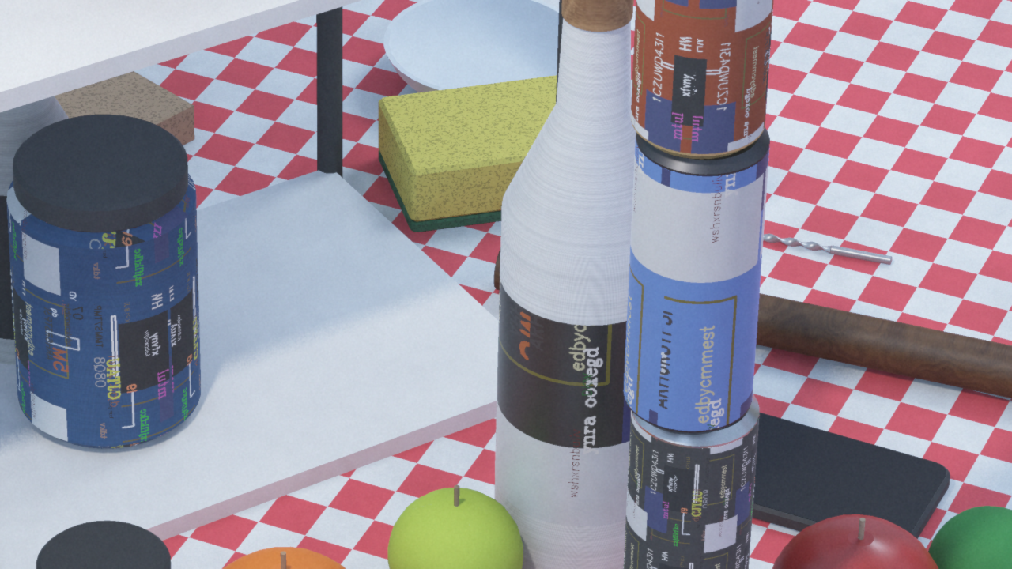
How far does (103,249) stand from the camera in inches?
74.03

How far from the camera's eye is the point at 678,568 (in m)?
1.74

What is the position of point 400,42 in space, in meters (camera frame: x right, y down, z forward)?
(-0.056, -0.130, 2.236)

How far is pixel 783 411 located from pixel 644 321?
0.34m

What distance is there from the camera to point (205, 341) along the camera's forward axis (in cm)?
202.4

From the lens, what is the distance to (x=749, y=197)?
164.3 cm

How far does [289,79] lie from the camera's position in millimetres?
2239

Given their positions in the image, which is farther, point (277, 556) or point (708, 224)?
point (277, 556)

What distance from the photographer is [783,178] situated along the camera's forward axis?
7.122ft

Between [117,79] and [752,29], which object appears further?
[117,79]

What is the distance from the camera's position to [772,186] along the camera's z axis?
2.16m

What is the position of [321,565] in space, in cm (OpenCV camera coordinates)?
(-7.9, 12.0, 178.6)

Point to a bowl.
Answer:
[473, 43]

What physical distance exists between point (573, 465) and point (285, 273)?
281mm

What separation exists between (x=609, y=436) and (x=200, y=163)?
1.352ft

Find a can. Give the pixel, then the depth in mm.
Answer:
[694,286], 1659 mm

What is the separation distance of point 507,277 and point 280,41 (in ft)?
1.61

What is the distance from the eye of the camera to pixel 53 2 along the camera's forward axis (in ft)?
5.87

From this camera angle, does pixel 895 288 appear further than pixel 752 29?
Yes
